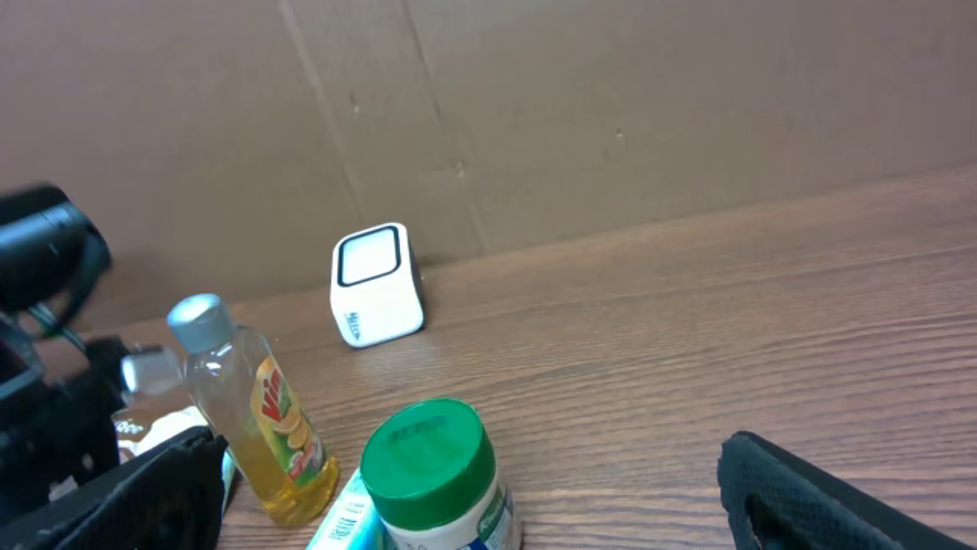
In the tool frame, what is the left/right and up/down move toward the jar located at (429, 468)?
2.7 cm to the left; 11.1 cm down
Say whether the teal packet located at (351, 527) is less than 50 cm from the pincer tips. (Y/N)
Y
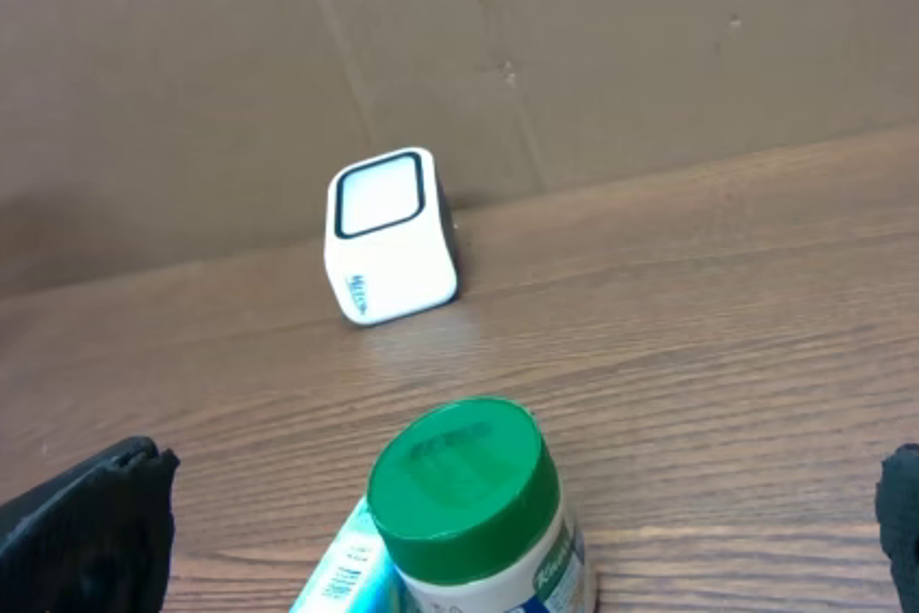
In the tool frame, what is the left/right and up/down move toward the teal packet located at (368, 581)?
6.6 cm to the left; 16.0 cm down
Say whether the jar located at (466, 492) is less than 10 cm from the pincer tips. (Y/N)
N
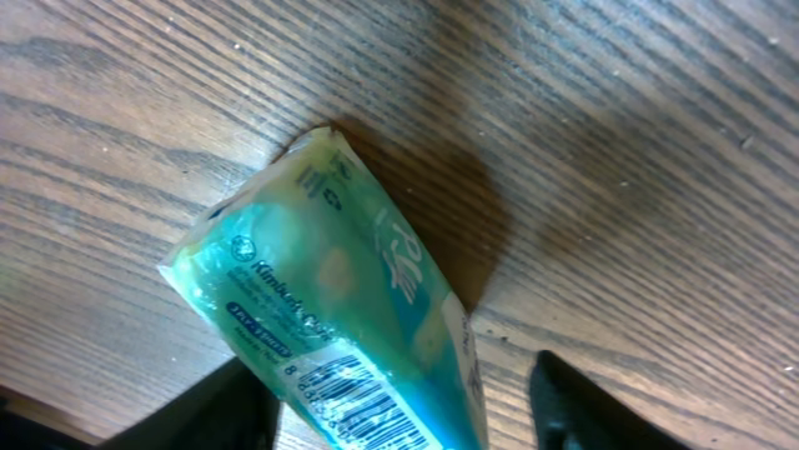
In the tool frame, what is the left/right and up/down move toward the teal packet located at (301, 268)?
1.4 cm to the left; 3.9 cm up
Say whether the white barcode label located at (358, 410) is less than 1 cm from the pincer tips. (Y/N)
N
